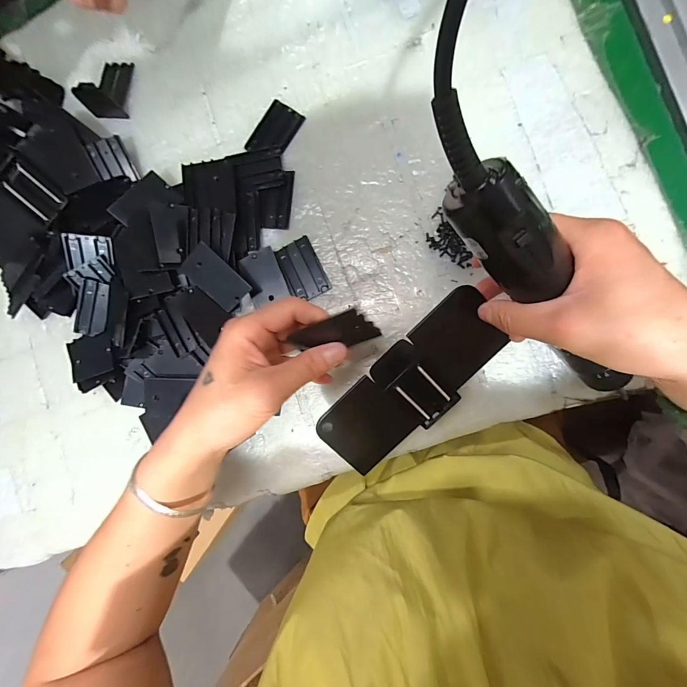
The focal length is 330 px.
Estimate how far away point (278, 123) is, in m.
0.301
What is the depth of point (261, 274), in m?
0.300
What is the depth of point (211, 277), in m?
0.286
